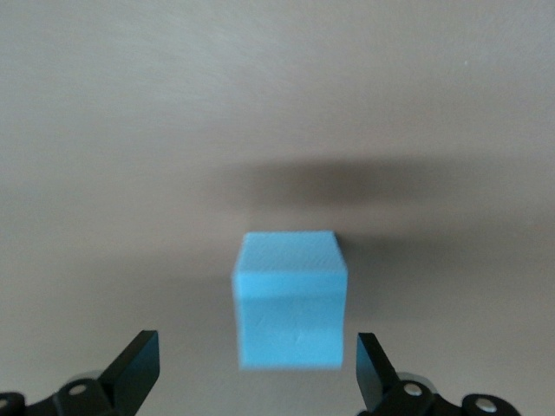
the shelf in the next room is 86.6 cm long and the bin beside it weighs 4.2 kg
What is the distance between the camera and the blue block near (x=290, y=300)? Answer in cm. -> 16.1
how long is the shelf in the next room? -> 86.6 cm
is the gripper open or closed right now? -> it's open, with its two fingers spread apart.
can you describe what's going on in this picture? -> a light blue block sits on a plain greyish surface, with soft shadows behind it. two black gripper fingers reach in from the bottom corners, one on either side of the block.
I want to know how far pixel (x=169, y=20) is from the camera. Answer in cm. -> 18.6
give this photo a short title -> gripper approaching a blue block
